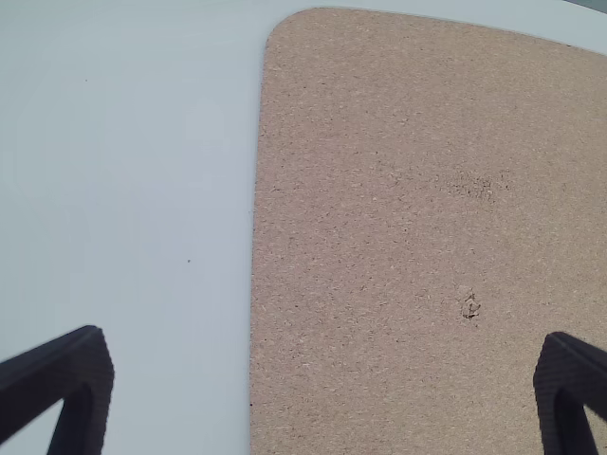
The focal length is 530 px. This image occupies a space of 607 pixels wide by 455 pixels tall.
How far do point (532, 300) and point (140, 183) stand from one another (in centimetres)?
23.7

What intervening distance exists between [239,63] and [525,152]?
185 millimetres

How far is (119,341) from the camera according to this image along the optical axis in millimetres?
262

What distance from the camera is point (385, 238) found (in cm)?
28.5

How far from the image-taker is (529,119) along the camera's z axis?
309 mm

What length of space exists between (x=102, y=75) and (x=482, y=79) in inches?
9.58

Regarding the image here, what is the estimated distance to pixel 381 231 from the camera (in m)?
0.286

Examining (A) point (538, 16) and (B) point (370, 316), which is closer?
(B) point (370, 316)

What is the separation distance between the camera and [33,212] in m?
0.269

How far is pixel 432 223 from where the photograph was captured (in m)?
0.289

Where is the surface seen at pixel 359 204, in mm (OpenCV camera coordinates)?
(18, -18, 287)

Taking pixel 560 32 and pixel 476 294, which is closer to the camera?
pixel 476 294

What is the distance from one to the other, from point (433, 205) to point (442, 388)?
4.06 inches

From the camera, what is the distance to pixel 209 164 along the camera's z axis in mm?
285

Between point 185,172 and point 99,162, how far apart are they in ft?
0.182

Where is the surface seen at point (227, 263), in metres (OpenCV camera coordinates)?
(-0.053, 0.014, 0.276)

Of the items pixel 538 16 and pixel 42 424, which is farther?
pixel 538 16

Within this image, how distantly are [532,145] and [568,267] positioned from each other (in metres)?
0.081

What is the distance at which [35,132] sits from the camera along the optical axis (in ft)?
0.913

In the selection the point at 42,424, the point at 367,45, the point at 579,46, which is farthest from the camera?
the point at 579,46

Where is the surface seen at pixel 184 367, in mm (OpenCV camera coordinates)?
(-76, 70, 264)

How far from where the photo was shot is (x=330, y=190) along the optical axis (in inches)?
11.32

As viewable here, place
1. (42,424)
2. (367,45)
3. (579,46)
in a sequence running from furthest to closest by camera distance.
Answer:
(579,46) > (367,45) > (42,424)
